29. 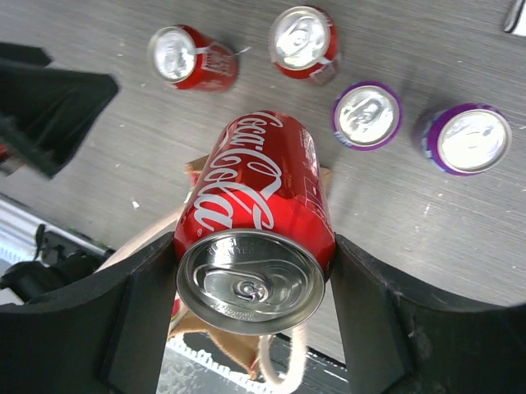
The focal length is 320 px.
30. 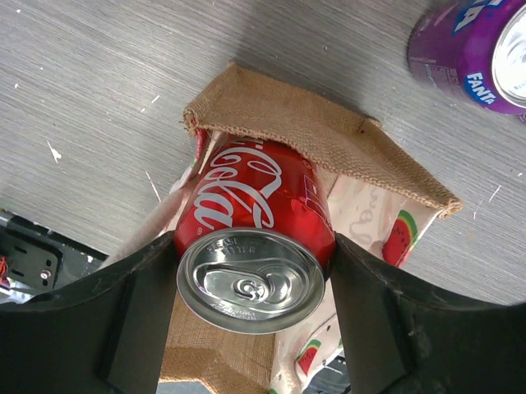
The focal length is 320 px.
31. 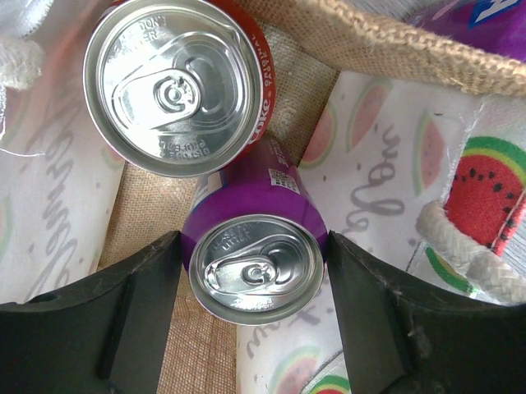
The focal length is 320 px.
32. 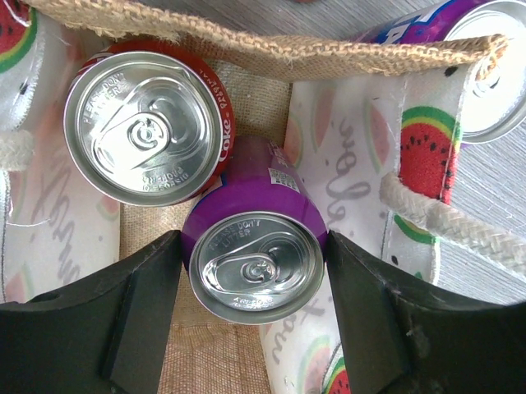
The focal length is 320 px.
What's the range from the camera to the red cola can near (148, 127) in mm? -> 111 mm
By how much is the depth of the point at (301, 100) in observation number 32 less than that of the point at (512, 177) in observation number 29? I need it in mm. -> 155 mm
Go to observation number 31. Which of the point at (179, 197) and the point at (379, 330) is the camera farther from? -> the point at (179, 197)
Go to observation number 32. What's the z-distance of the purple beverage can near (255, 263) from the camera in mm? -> 128 mm
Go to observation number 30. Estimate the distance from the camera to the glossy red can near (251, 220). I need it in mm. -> 111 mm
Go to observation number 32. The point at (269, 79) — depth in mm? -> 224 mm
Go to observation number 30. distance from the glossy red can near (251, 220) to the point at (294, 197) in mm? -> 22 mm
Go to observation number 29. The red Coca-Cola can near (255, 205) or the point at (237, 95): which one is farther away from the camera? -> the point at (237, 95)
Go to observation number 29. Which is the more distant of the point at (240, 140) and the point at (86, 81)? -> the point at (86, 81)
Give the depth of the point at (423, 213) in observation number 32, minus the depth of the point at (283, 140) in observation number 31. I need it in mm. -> -117 mm
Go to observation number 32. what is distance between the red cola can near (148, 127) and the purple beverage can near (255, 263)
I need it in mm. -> 64 mm
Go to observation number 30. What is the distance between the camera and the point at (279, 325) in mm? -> 129 mm
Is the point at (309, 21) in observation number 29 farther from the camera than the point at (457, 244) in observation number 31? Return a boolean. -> true
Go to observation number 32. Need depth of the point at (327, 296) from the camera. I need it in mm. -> 175 mm
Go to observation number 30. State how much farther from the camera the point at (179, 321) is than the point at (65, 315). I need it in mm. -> 188 mm
